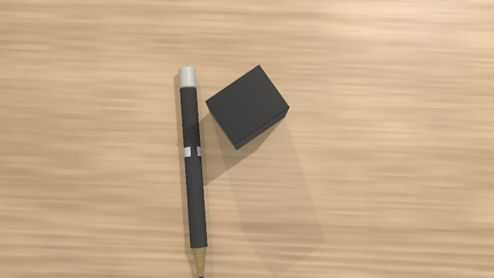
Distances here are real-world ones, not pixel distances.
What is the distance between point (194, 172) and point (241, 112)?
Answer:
approx. 5.7cm
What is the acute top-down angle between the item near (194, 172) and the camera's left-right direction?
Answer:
approx. 85 deg
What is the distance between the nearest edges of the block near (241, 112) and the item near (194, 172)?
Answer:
approx. 0.8cm
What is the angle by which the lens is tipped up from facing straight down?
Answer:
approx. 7 deg
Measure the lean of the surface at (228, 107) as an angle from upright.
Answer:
approx. 90 deg
